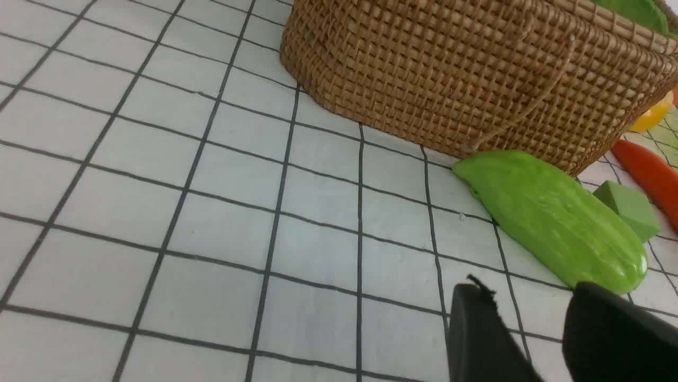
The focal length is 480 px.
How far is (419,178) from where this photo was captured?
326mm

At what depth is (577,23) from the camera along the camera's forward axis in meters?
0.28

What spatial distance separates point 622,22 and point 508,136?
0.09 metres

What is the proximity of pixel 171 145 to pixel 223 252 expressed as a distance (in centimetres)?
7.4

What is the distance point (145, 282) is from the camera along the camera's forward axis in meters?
0.20

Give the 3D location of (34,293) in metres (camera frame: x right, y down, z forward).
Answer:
(-0.117, 0.037, 0.182)

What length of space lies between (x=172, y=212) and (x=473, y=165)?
0.19 metres

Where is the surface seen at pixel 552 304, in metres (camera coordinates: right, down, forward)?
(0.128, 0.065, 0.292)

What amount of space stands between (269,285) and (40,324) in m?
0.09

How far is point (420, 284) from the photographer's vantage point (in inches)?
10.29

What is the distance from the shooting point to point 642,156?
1.419ft

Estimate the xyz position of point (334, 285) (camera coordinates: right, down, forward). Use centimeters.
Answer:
(-0.4, 4.4, 23.8)

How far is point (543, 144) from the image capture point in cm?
33.6

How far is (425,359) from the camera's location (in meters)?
0.23

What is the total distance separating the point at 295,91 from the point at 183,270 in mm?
169

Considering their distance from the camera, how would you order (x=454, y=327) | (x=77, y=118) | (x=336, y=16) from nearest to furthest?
1. (x=454, y=327)
2. (x=77, y=118)
3. (x=336, y=16)

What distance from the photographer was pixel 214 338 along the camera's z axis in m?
0.20

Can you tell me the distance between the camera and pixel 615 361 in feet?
0.32

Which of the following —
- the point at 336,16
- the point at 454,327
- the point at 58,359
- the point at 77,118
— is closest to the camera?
the point at 454,327

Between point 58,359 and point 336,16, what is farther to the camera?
point 336,16

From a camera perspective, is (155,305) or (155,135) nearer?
(155,305)

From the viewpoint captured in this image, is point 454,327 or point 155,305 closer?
point 454,327

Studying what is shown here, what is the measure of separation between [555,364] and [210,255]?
19.0 cm
